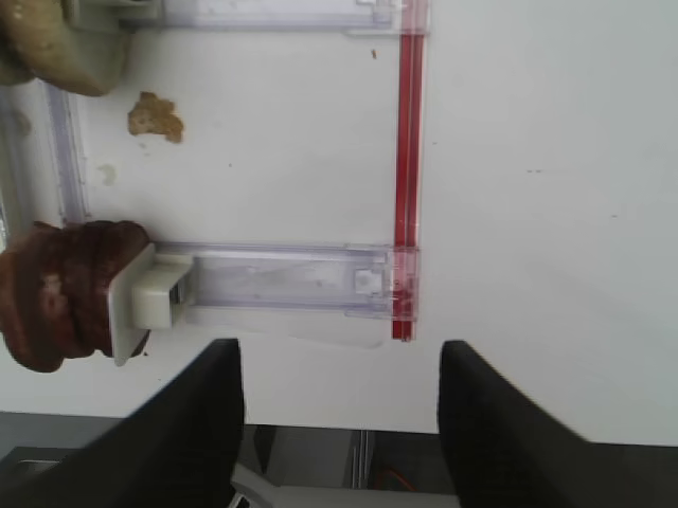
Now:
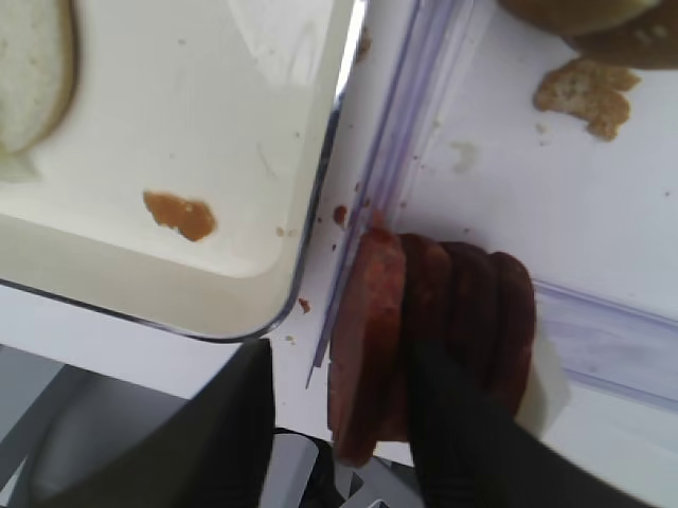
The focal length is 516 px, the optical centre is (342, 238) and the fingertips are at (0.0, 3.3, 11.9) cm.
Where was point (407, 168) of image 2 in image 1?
[80, 191]
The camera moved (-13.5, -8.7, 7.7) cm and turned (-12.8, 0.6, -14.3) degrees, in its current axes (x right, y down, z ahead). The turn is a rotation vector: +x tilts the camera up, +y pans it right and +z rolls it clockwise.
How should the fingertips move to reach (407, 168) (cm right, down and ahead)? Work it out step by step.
Match in image 1: (80, 191)
Lens distortion: small
Without the rotation = (80, 191) rotated by (12.8, -0.6, 14.3) degrees = (93, 1)
Shift in x = 93 - 407 = -314 px
Pixels from centre = 93 - 342 = -249 px
Depth = (focal length × move right - pixels from centre × move ahead) / shift = (516 × (-13.5) - (-249) × 7.7) / (-314) = (-6966 - (-1917.3)) / (-314) = -5048.7 / (-314) = 16.1 cm
Right of the camera = (x - centre x) × depth / focal length = (407 - 342) × 16.1 / 516 = 2.0 cm
Down from the camera = (y - centre y) × depth / focal length = (168 - 238) × 16.1 / 516 = -2.2 cm
From the fingertips = (right, down, depth) - fingertips = (2.0, -2.2, 16.1) - (0.0, 3.3, 11.9) = (2.0, -5.5, 4.2) cm
Between the fingers? no
